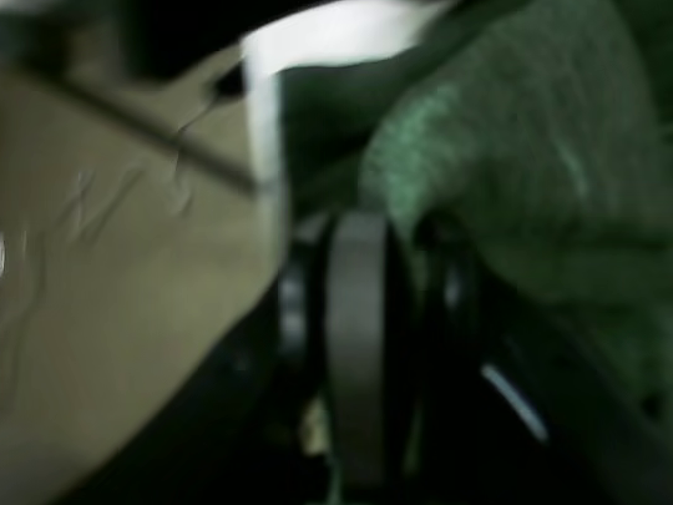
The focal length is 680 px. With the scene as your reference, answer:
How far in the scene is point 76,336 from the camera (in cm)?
155.1

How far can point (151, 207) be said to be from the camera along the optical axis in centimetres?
151.7

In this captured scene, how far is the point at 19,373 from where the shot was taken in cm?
164.7

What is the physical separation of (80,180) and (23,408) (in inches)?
21.06

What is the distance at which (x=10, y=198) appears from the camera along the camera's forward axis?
1.904m

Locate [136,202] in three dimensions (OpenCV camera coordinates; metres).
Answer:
(-0.419, -0.103, 1.556)

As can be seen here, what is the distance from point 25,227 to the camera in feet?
5.944

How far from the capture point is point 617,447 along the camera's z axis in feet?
0.210

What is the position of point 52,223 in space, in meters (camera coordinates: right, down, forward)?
(-0.660, -0.062, 1.741)

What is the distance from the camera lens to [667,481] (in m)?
0.059

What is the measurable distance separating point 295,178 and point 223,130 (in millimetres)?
1265

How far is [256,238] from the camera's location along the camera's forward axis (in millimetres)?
1281

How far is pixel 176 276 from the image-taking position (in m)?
1.395

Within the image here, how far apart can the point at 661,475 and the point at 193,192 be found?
1419 mm

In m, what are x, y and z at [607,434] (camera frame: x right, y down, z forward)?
(0.028, 0.019, 0.066)
